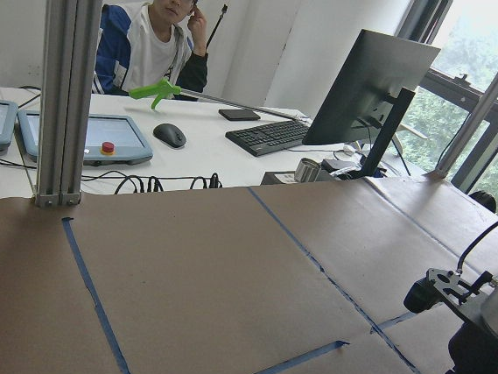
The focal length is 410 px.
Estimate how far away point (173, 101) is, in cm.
147.1
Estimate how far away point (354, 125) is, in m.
1.215
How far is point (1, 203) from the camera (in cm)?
62.5
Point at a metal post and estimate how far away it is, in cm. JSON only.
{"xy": [73, 19], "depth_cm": 50.5}
